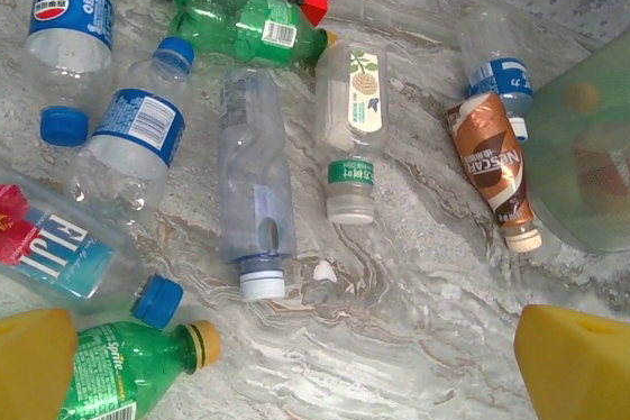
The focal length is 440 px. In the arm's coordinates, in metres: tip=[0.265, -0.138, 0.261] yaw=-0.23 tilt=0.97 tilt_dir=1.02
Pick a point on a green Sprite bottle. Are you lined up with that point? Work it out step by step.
Green Sprite bottle: pixel (126, 374)
Going straight down, the gripper lands at: (155, 362)
Error right in the picture ≈ -0.016 m
Error up in the picture ≈ -0.007 m
Picture right, in the arm's axes = (cos(yaw), sin(yaw)) = (cos(-0.23), sin(-0.23)) = (0.974, -0.228)
Picture up, in the arm's axes = (-sin(yaw), cos(yaw)) = (0.228, 0.974)
Move = error right × picture right + error up × picture up = -0.016 × (0.974, -0.228) + (-0.007) × (0.228, 0.974) = (-0.017, -0.003) m
New position = tip + move = (0.265, -0.138) + (-0.017, -0.003) = (0.248, -0.141) m
Distance to move = √((-0.017)² + (-0.003)²) = 0.017 m
Lined up (within 0.02 m)? 0.017 < 0.02, so yes
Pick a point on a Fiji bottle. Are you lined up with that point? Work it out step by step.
Fiji bottle: pixel (18, 235)
Going straight down, the gripper lands at: (155, 362)
Error right in the picture ≈ -0.086 m
Error up in the picture ≈ 0.064 m
Picture right, in the arm's axes = (cos(yaw), sin(yaw)) = (cos(-0.23), sin(-0.23)) = (0.974, -0.228)
Picture up, in the arm's axes = (-sin(yaw), cos(yaw)) = (0.228, 0.974)
Move = error right × picture right + error up × picture up = -0.086 × (0.974, -0.228) + 0.064 × (0.228, 0.974) = (-0.069, 0.082) m
New position = tip + move = (0.265, -0.138) + (-0.069, 0.082) = (0.196, -0.056) m
Distance to move = √((-0.069)² + 0.082²) = 0.107 m
Lined up (within 0.02 m)? 0.107 ≥ 0.02, so no
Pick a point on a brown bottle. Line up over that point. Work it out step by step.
Brown bottle: pixel (490, 167)
Going straight down, the gripper lands at: (155, 362)
Error right in the picture ≈ 0.301 m
Error up in the picture ≈ 0.181 m
Picture right, in the arm's axes = (cos(yaw), sin(yaw)) = (cos(-0.23), sin(-0.23)) = (0.974, -0.228)
Picture up, in the arm's axes = (-sin(yaw), cos(yaw)) = (0.228, 0.974)
Move = error right × picture right + error up × picture up = 0.301 × (0.974, -0.228) + 0.181 × (0.228, 0.974) = (0.334, 0.108) m
New position = tip + move = (0.265, -0.138) + (0.334, 0.108) = (0.599, -0.030) m
Distance to move = √(0.334² + 0.108²) = 0.351 m
Already lined up (within 0.02 m)? 0.351 ≥ 0.02, so no
